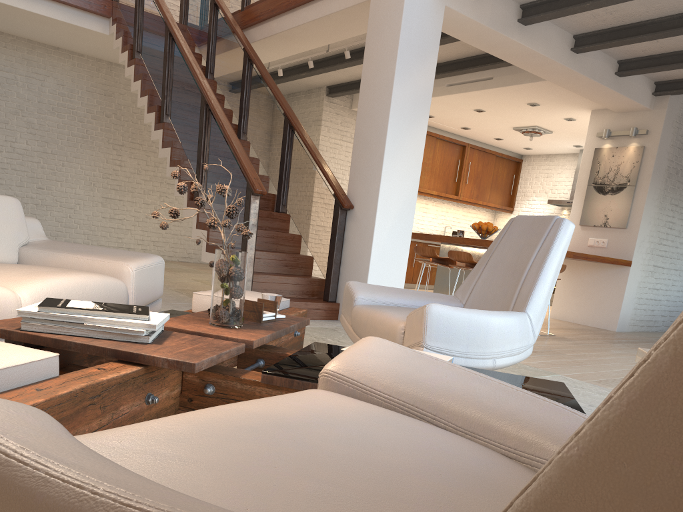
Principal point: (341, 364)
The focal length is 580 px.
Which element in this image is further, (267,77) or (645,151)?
(645,151)

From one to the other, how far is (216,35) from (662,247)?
6.34 metres

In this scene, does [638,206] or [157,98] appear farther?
[638,206]

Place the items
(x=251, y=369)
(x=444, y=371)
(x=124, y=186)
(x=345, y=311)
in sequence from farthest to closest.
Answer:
(x=124, y=186)
(x=345, y=311)
(x=251, y=369)
(x=444, y=371)

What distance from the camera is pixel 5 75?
7.93 metres

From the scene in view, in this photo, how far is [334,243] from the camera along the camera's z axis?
527 cm

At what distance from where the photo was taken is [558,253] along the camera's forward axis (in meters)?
2.87

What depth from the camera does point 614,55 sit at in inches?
249

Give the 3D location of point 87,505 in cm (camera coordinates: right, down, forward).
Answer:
(-22, 12, 50)

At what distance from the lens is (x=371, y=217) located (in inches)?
197

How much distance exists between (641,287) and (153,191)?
7487 mm

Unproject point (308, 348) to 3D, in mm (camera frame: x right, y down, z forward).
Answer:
(-122, -59, 2154)

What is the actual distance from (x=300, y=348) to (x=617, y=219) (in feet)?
19.9

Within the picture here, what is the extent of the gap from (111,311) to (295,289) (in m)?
3.68

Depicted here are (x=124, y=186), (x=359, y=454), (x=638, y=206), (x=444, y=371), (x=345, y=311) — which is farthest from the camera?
(x=124, y=186)

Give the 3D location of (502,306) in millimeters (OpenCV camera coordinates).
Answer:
(835, -301, 3013)

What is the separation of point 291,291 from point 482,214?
795 cm

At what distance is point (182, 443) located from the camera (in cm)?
86

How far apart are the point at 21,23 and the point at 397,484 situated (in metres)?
8.83

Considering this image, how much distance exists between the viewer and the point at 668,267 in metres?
8.04

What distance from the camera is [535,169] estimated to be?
11.5 m

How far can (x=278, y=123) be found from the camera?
602cm
